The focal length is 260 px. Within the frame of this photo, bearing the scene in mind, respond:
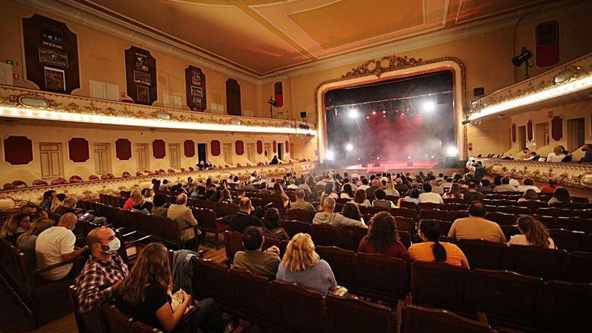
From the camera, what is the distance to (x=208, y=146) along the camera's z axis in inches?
601

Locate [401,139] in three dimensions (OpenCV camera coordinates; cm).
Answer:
(738, -189, 1858)

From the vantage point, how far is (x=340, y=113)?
18609 mm

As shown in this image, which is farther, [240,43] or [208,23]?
[240,43]

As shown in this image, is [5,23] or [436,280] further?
[5,23]

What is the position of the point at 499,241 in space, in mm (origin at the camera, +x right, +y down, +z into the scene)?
(2276, 835, 2963)

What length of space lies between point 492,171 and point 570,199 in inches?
283

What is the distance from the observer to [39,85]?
9.28 meters

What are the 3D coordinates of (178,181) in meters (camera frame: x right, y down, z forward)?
(-5.11, 0.64, 11.54)

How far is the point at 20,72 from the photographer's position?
890cm

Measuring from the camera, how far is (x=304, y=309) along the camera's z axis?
6.24 feet

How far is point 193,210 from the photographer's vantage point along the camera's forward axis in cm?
530

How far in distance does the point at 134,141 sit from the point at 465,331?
13445mm

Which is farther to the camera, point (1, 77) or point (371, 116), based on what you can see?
point (371, 116)

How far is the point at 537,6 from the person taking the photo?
11.7m

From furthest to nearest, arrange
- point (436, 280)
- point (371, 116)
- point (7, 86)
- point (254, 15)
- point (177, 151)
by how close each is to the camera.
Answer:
1. point (371, 116)
2. point (177, 151)
3. point (254, 15)
4. point (7, 86)
5. point (436, 280)

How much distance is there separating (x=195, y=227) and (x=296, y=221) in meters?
1.83

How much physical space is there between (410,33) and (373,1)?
4288 mm

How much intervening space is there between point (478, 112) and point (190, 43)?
1461cm

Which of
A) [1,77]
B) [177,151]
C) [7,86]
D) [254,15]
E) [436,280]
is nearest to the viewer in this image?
[436,280]

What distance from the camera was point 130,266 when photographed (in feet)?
13.2

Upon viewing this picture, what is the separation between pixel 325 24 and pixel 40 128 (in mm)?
12078

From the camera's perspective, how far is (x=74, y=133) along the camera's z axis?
9.98 meters
